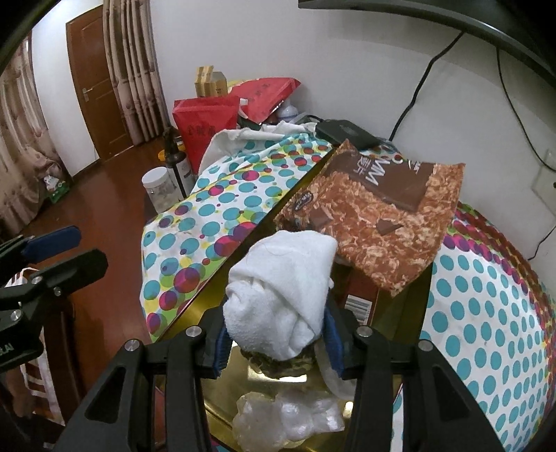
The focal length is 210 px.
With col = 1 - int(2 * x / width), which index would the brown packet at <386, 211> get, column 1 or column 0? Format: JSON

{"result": "column 0"}

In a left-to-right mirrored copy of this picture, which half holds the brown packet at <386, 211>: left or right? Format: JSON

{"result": "left"}

